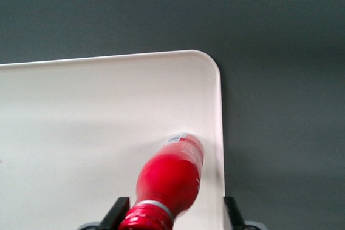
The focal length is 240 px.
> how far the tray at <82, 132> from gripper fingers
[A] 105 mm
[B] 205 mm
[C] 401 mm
B
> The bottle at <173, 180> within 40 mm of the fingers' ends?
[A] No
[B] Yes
B
